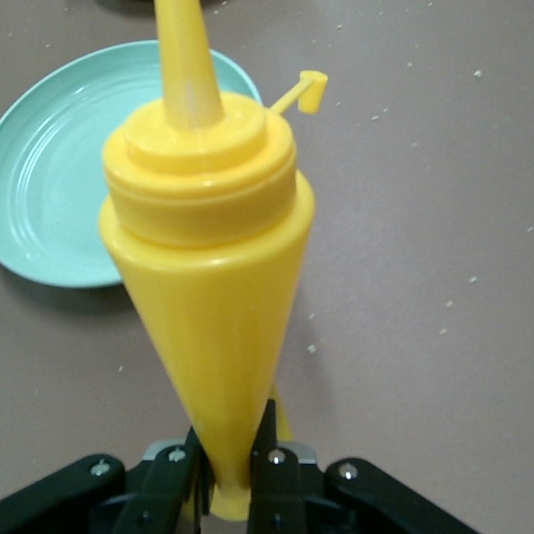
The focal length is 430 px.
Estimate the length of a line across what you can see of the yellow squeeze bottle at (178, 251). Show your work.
True span: about 3.7 cm
Edges: (102, 234), (297, 278)
Apparent span = sqrt((297 - 102)^2 + (278 - 234)^2) = 200 px
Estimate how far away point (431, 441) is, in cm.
20.2
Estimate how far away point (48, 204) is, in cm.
29.2
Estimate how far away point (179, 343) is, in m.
0.084
